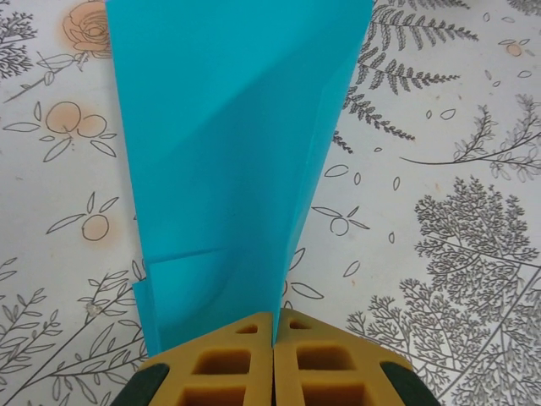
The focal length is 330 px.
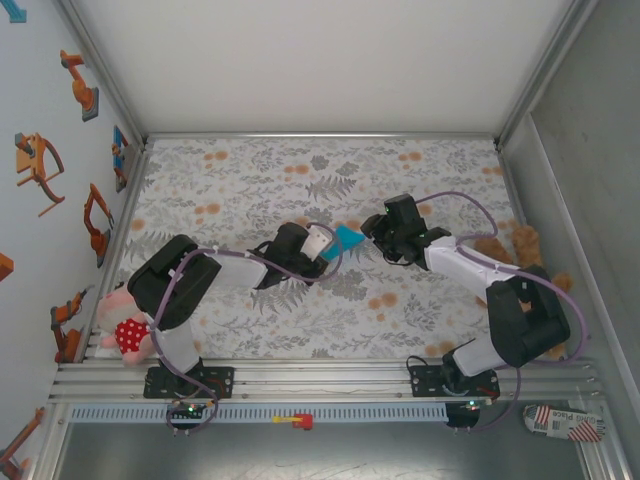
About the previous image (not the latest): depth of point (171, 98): 11.4 centimetres.
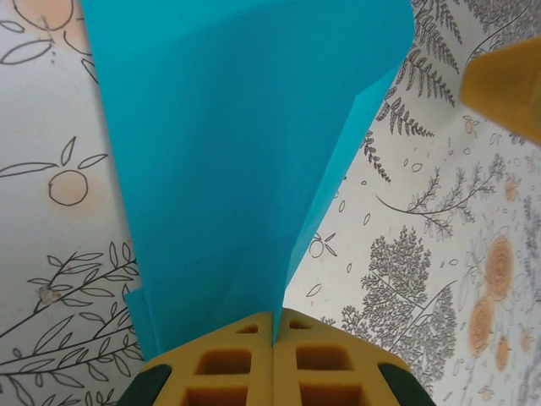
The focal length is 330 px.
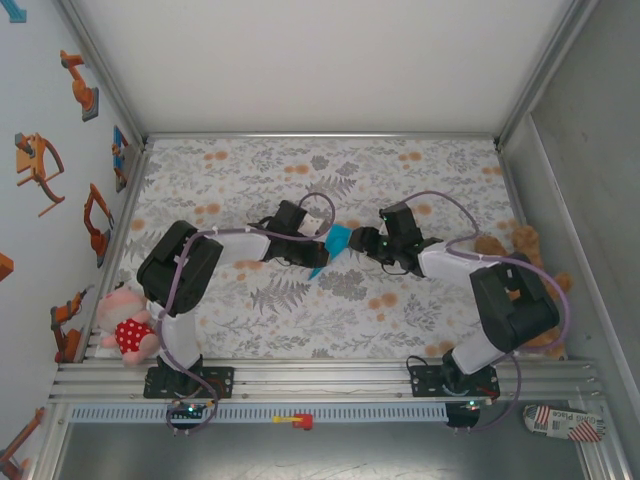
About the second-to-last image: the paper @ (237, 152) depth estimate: 10.0 centimetres.
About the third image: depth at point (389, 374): 5.9 centimetres.
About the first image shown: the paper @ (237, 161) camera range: 11.0 centimetres.
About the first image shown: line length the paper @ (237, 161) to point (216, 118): 1.7 centimetres.
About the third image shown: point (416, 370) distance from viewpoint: 15.6 centimetres.
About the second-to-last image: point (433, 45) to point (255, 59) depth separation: 6.6 centimetres.
